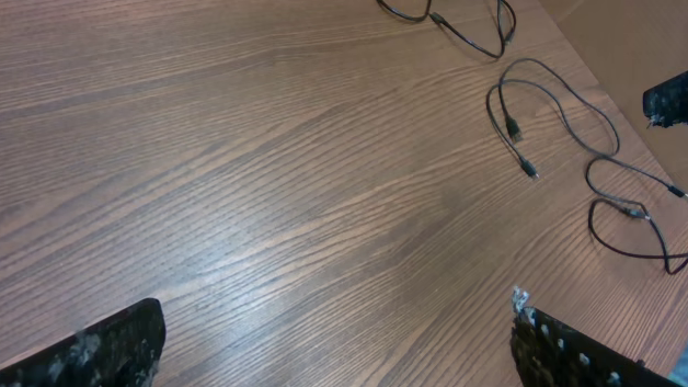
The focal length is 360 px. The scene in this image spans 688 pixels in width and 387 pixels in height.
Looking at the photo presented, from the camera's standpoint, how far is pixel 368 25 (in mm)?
545

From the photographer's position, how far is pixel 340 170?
432 millimetres

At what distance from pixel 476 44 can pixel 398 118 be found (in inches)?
10.02

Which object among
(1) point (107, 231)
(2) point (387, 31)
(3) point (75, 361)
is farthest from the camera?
(2) point (387, 31)

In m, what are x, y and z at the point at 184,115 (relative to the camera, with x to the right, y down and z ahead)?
(-0.173, -0.084, 0.386)

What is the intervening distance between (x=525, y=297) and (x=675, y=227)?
42.2 centimetres

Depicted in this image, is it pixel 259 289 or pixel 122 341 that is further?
pixel 259 289

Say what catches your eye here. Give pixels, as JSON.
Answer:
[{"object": "cables", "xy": [514, 131]}]

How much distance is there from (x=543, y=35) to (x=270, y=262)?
72.8 centimetres

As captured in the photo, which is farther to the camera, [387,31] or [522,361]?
[387,31]

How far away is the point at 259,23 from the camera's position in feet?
1.539

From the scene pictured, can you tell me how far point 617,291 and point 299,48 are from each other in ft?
1.921

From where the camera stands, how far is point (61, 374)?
6.1 centimetres

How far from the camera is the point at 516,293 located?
461mm

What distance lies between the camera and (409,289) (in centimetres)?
40.7

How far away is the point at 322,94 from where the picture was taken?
464 mm

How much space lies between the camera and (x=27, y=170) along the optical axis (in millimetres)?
314

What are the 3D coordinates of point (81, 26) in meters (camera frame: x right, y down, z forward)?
(-0.282, -0.179, 0.380)
